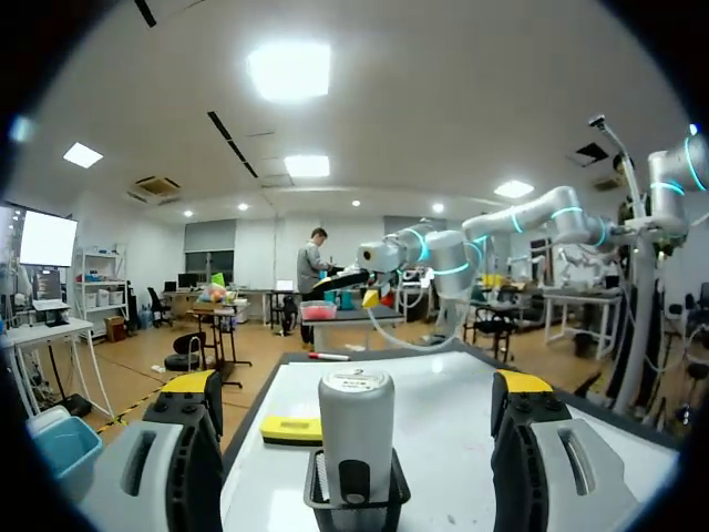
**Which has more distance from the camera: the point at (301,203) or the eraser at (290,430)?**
point at (301,203)

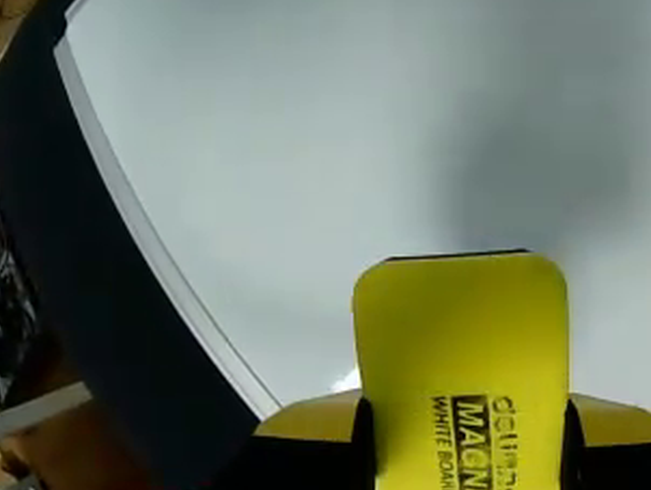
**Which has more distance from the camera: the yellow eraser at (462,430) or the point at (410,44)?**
point at (410,44)

